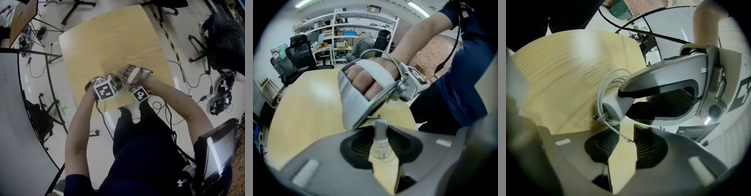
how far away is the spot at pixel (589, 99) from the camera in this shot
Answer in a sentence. The depth of the spot at pixel (589, 99) is 8.3 cm.
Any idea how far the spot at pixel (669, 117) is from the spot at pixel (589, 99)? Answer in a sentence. The distance from the spot at pixel (669, 117) to the spot at pixel (589, 99) is 14.2 cm.
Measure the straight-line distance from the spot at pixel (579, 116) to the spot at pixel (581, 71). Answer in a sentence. The Euclidean distance from the spot at pixel (579, 116) to the spot at pixel (581, 71) measures 6.9 cm.
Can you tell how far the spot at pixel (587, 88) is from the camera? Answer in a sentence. The image puts the spot at pixel (587, 88) at a depth of 8.1 cm.
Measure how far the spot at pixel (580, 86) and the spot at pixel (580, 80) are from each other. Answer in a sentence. Going straight from the spot at pixel (580, 86) to the spot at pixel (580, 80) covers 1.0 cm.
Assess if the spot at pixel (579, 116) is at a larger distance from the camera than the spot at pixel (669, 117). no
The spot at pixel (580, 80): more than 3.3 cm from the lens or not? yes
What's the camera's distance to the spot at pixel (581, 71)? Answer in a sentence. Seen from the camera, the spot at pixel (581, 71) lies at a depth of 7.2 cm.
